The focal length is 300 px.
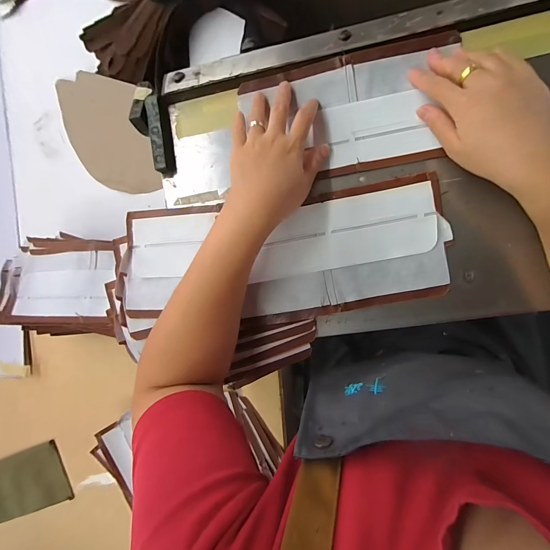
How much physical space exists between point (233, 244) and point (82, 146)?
429mm

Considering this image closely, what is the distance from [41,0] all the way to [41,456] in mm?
787

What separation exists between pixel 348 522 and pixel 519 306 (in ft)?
0.837

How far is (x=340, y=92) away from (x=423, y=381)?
0.958 ft

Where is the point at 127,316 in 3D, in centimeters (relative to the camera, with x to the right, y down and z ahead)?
(-17.2, 4.9, 36.3)

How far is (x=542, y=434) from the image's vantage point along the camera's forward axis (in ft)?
0.586

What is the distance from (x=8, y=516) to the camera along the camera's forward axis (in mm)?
573

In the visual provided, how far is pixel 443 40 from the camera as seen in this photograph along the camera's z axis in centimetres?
29.4

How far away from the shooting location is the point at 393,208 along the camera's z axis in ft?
1.015

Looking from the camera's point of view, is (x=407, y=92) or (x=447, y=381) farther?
(x=407, y=92)

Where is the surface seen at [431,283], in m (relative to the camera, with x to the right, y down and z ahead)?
(0.160, 0.009, 0.304)

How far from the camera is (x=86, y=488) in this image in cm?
55.1

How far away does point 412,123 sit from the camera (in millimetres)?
303

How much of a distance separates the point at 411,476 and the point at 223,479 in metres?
0.123

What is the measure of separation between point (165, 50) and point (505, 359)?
0.649 meters

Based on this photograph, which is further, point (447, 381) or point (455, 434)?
point (447, 381)

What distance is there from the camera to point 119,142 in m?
0.502

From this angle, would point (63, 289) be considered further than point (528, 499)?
Yes

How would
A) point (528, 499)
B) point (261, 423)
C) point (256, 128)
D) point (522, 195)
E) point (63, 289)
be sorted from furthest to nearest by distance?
point (261, 423)
point (63, 289)
point (256, 128)
point (522, 195)
point (528, 499)

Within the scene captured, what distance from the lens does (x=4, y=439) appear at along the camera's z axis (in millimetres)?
578

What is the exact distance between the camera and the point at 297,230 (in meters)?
0.323

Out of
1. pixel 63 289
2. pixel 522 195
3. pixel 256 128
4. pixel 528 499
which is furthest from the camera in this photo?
pixel 63 289

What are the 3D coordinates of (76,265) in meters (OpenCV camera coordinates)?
(-0.273, -0.013, 0.430)
